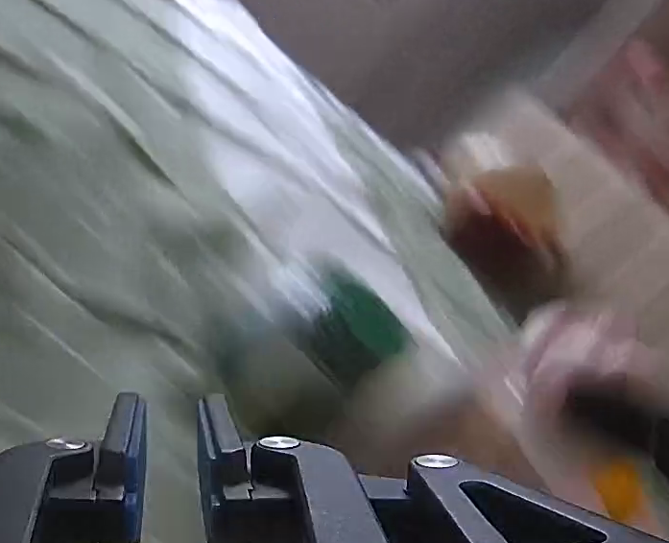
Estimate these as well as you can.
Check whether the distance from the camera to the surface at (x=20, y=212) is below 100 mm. Nope
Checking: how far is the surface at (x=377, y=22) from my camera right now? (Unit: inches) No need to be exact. 90
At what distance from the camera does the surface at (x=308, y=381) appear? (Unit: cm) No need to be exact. 31
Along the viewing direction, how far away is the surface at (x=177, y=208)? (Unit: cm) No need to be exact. 43
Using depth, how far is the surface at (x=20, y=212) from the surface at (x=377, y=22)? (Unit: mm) 2176
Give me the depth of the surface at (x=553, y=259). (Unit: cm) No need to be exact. 132
